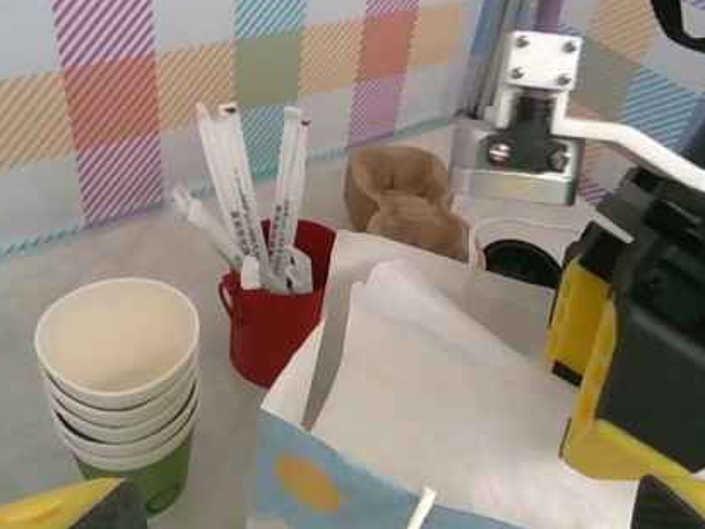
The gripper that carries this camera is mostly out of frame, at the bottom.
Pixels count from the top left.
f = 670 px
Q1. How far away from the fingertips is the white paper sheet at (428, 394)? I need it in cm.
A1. 16.8

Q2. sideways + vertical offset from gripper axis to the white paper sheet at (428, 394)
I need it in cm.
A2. right 1.7, down 8.8

